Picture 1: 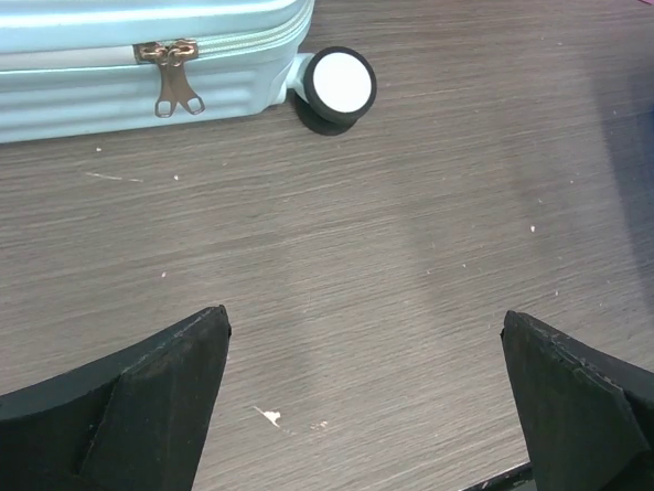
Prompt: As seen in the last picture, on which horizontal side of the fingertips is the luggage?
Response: Left

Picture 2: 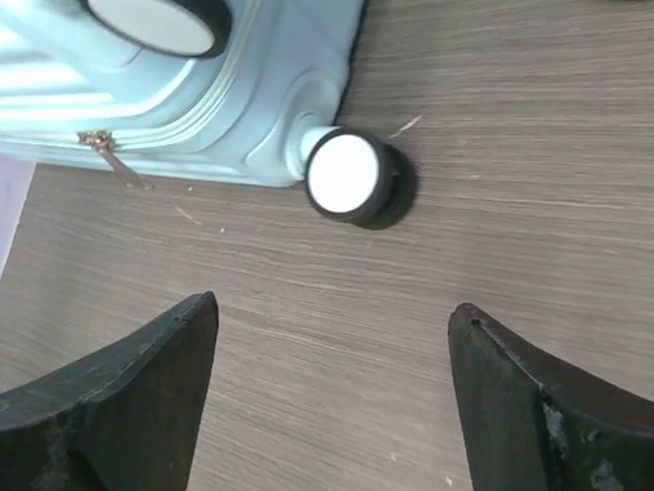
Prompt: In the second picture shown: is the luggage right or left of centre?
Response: Left

